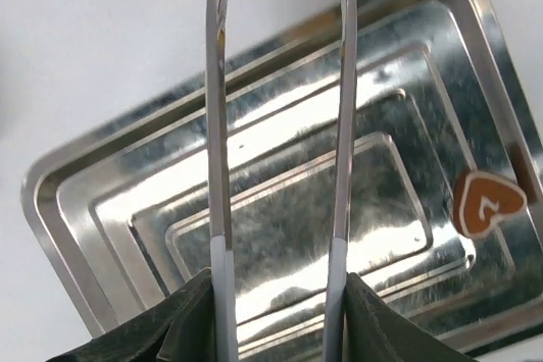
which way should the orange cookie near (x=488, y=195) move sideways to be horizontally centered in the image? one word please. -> left
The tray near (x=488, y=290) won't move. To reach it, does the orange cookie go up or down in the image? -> down
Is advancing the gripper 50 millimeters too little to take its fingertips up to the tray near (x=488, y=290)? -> yes
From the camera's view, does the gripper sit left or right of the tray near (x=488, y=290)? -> left
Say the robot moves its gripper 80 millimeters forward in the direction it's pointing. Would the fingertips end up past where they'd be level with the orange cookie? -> no
